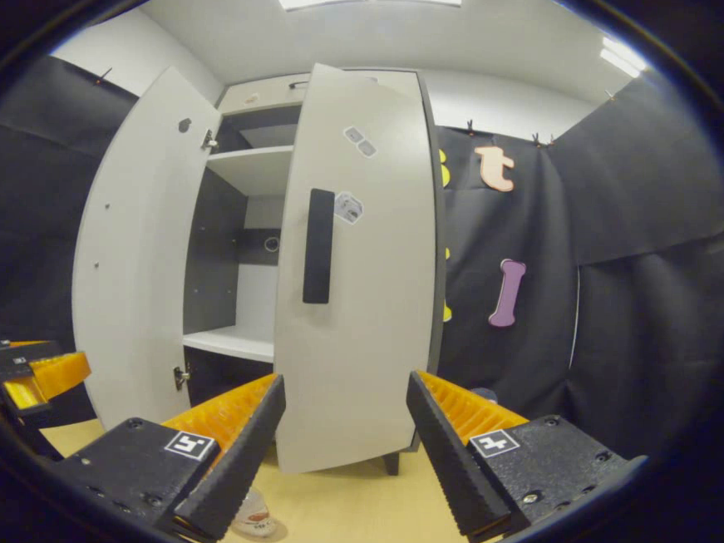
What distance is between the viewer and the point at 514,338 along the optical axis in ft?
3.10

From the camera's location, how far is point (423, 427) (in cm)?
11.1

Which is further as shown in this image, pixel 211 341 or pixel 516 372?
pixel 516 372

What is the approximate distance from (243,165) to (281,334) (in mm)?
460

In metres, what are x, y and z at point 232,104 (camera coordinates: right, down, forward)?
(-0.311, -0.477, 0.481)

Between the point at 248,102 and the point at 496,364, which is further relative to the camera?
the point at 496,364

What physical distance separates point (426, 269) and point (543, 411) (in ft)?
3.75

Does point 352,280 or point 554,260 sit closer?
point 352,280

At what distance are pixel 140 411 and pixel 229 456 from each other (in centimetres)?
47.5

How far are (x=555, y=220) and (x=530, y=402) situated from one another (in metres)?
0.92

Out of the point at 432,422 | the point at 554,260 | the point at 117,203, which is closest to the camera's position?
the point at 432,422

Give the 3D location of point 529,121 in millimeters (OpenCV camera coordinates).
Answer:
(964, -942, 1048)

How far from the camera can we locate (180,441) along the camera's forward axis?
5.8cm

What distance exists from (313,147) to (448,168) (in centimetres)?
90.9

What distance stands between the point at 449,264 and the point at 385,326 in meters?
0.68

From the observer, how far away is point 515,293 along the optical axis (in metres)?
0.95

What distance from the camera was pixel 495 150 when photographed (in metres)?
1.04

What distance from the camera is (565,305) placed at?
2.955ft

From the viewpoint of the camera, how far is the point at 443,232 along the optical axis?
443 millimetres

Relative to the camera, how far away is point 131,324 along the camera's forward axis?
1.033ft

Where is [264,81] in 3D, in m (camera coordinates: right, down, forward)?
(-0.238, -0.568, 0.490)

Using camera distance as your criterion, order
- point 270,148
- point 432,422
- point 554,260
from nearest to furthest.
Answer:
1. point 432,422
2. point 270,148
3. point 554,260

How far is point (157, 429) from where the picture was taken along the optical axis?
0.06 metres
